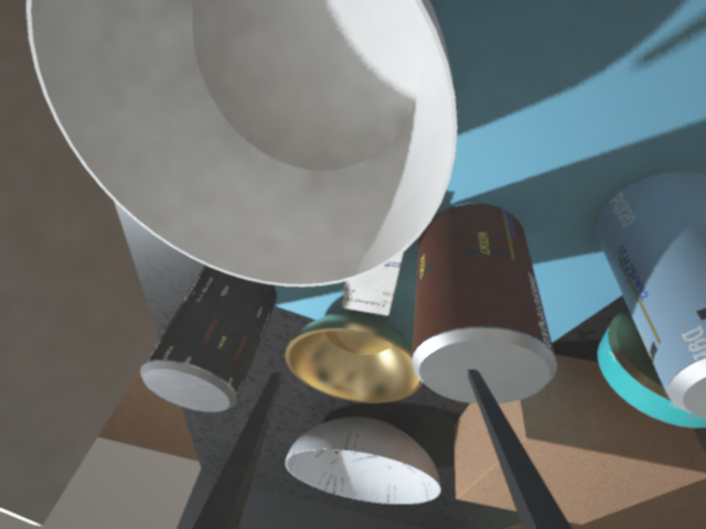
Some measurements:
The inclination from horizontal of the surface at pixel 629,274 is 90°.
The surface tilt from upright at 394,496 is 10°.
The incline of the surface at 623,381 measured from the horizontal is 61°.
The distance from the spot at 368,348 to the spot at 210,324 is 0.174 m.
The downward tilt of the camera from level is 44°.
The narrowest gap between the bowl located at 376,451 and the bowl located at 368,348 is 0.093 m.
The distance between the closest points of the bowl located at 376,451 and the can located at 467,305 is 0.263 m.
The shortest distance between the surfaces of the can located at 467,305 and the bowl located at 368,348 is 0.056 m.
